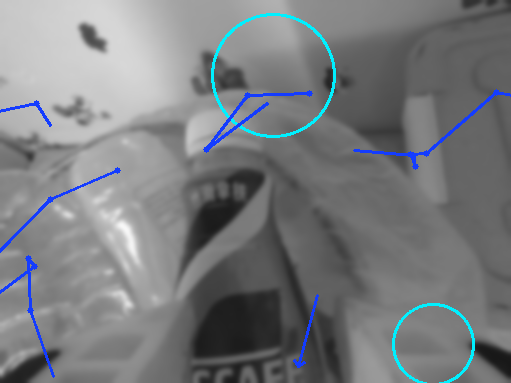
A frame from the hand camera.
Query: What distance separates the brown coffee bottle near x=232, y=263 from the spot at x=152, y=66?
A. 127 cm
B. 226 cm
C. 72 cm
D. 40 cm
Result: D
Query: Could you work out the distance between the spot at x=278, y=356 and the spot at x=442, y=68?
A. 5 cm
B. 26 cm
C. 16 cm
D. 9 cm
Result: B
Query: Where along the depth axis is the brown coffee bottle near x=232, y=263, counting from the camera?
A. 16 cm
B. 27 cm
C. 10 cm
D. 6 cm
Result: C
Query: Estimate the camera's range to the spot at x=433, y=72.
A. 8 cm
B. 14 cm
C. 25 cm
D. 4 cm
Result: C
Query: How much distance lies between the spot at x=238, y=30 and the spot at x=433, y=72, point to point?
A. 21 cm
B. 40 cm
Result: A
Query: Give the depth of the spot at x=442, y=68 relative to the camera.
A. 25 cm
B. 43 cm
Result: A
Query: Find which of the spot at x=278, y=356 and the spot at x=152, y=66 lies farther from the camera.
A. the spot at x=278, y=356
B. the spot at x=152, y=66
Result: B
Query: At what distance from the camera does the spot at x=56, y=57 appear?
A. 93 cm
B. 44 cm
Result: B
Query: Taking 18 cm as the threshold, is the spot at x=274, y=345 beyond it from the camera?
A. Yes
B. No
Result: B
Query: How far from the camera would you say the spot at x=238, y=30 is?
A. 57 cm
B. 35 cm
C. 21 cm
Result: B
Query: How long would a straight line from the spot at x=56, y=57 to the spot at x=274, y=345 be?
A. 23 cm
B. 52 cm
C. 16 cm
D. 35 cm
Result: B
